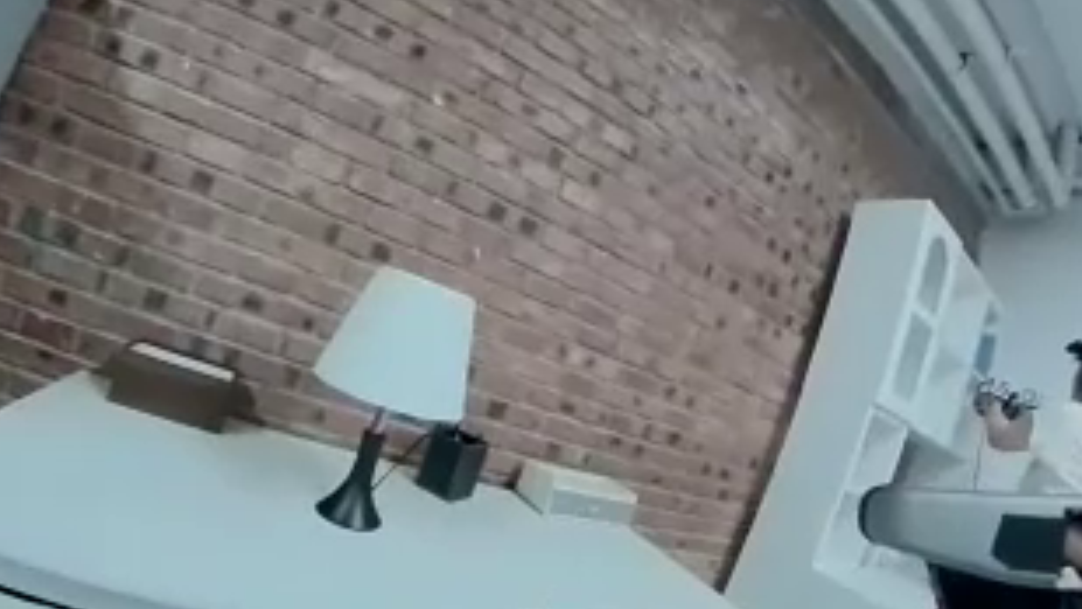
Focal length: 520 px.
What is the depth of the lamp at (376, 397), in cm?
67.2
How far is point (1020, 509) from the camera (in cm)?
13.3
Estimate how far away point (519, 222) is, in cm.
113.6
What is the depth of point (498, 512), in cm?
101.0
